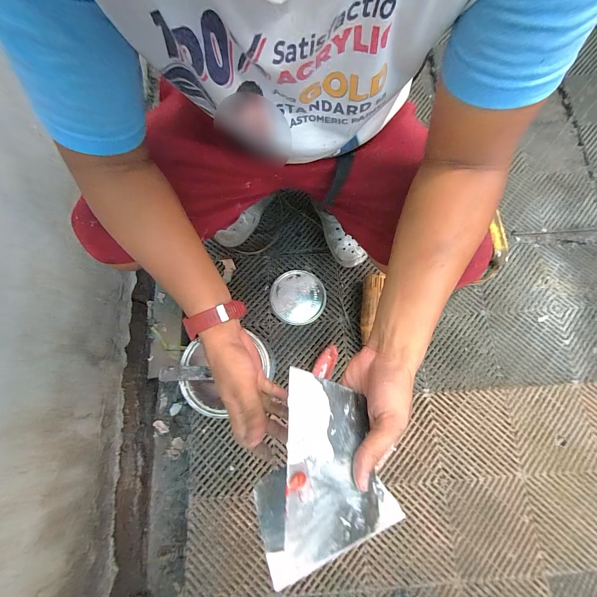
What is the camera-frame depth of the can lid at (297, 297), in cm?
73.3
